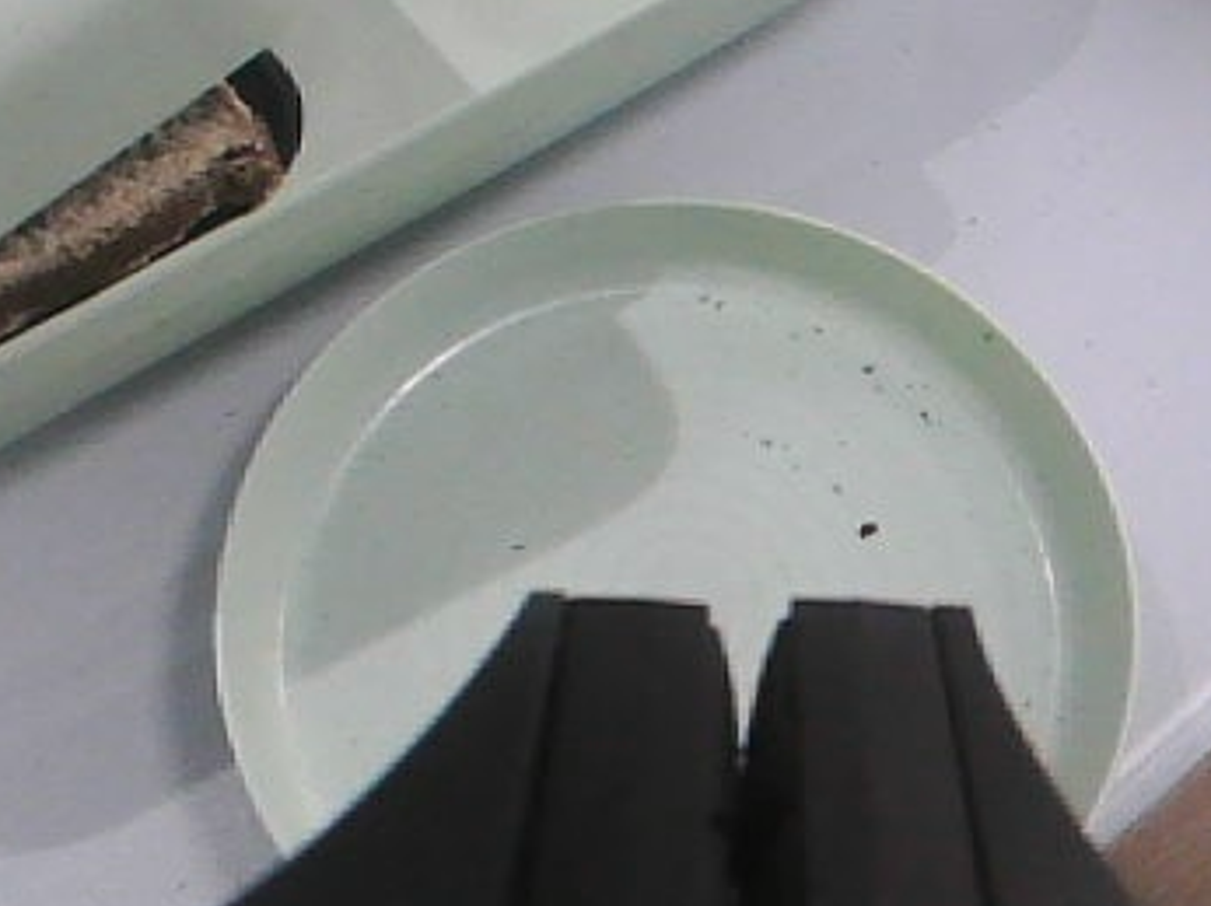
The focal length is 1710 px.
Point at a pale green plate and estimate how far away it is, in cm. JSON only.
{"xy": [729, 411], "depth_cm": 38.6}
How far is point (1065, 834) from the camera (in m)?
0.090
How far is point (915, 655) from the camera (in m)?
0.108
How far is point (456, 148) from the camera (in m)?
0.366
